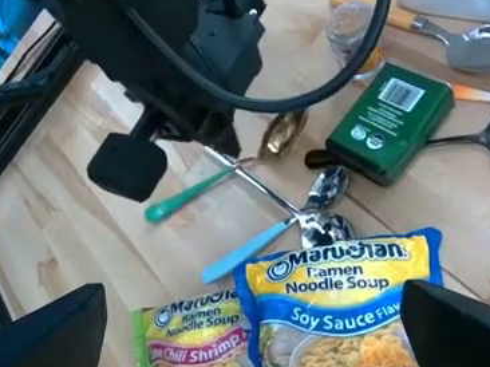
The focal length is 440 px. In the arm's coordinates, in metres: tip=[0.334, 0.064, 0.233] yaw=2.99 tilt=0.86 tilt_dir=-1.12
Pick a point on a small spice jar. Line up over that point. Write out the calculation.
Small spice jar: at (348, 24)
Spot straight below the gripper: (432, 348)
Gap right in the picture ~ -0.018 m
Gap up in the picture ~ 0.243 m
Picture right, in the arm's axes = (cos(yaw), sin(yaw)) = (cos(2.99), sin(2.99)) = (-0.989, 0.151)
Picture up, in the arm's axes = (-sin(yaw), cos(yaw)) = (-0.151, -0.989)
Move = gap right * picture right + gap up * picture up = -0.018 * (-0.989, 0.151) + 0.243 * (-0.151, -0.989) = (-0.019, -0.243) m
Goal = tip + move = (0.334, 0.064) + (-0.019, -0.243) = (0.315, -0.179) m
Length of the move = sqrt((-0.019)**2 + (-0.243)**2) = 0.244 m
Lined up before the move (within 0.02 m)? 0.244 >= 0.02, so no
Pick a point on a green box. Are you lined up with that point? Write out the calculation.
Green box: at (392, 119)
Spot straight below the gripper: (432, 348)
Gap right in the picture ~ 0.000 m
Gap up in the picture ~ 0.165 m
Picture right, in the arm's axes = (cos(yaw), sin(yaw)) = (cos(2.99), sin(2.99)) = (-0.989, 0.151)
Picture up, in the arm's axes = (-sin(yaw), cos(yaw)) = (-0.151, -0.989)
Move = gap right * picture right + gap up * picture up = 0.000 * (-0.989, 0.151) + 0.165 * (-0.151, -0.989) = (-0.025, -0.163) m
Goal = tip + move = (0.334, 0.064) + (-0.025, -0.163) = (0.309, -0.099) m
Length of the move = sqrt((-0.025)**2 + (-0.163)**2) = 0.165 m
Lined up (within 0.02 m)? 0.165 >= 0.02, so no
